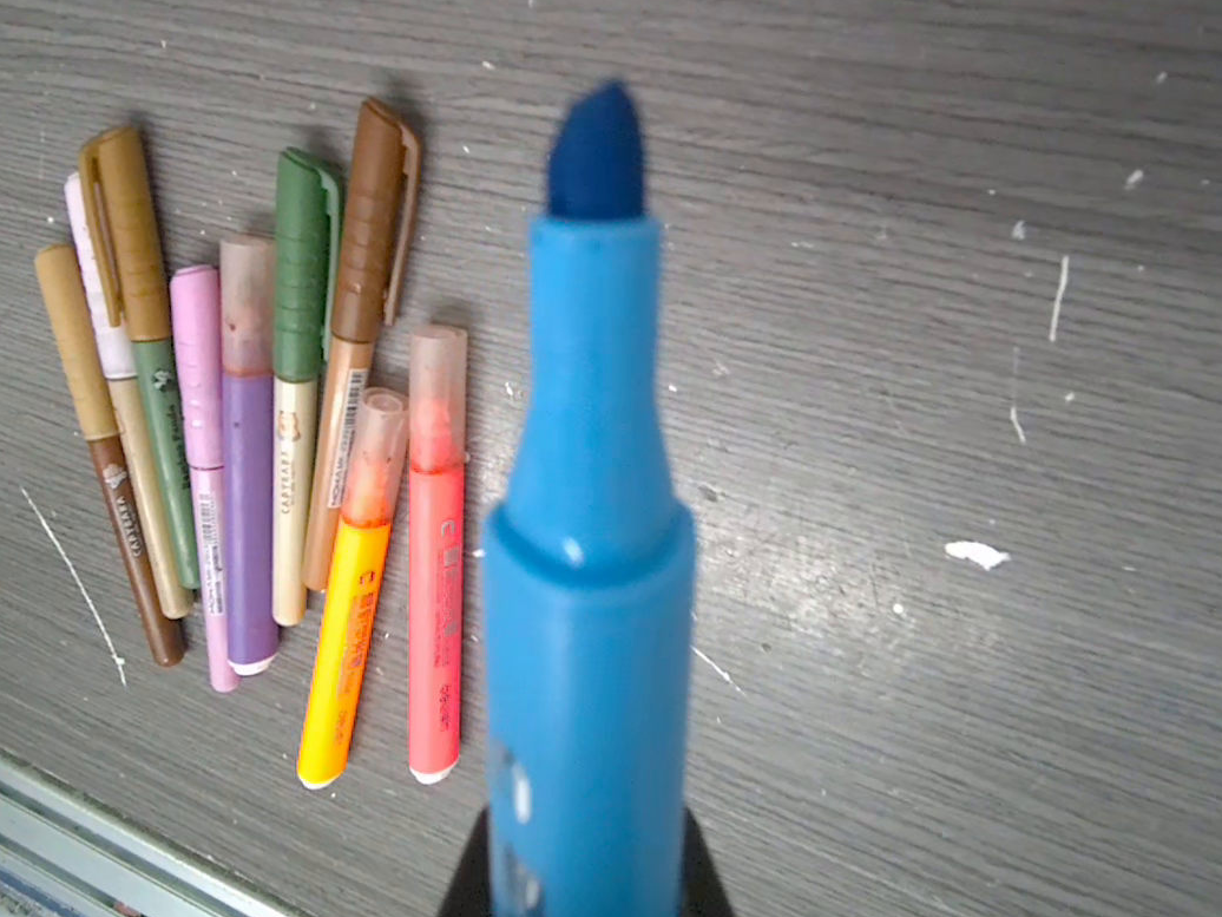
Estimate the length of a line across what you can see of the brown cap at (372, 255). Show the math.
Real span ≈ 5.7 cm
Edges: (359, 342), (395, 112)
Span in pixels = √((395 - 359)² + (342 - 112)²) = 233 px
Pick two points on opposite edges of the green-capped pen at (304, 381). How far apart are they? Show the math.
Real span ≈ 13.6 cm
Edges: (299, 621), (310, 155)
Span in pixels = √((310 - 299)² + (621 - 155)²) = 466 px
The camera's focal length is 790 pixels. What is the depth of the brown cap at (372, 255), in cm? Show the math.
Depth = focal length · real span / span in pixels = 790 · 5.7 / 233 = 19.3 cm
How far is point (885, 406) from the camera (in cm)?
18.2
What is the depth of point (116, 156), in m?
0.227
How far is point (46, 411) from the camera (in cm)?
28.6
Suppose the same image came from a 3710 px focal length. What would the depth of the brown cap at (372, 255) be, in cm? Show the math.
Depth = focal length · real span / span in pixels = 3710 · 5.7 / 233 = 90.8 cm
